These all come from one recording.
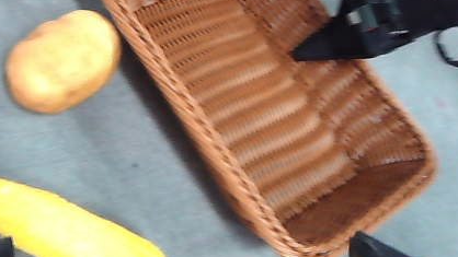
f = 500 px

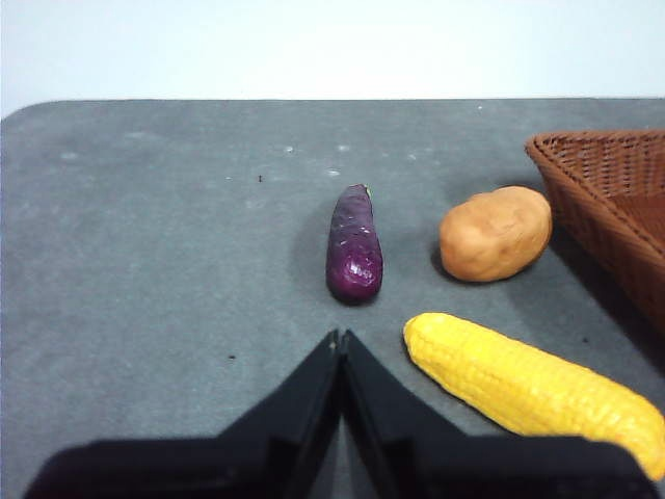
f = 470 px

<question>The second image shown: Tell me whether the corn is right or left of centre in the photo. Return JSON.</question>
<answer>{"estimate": "right"}</answer>
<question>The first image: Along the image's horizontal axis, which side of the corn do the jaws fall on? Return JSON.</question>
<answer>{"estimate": "right"}</answer>
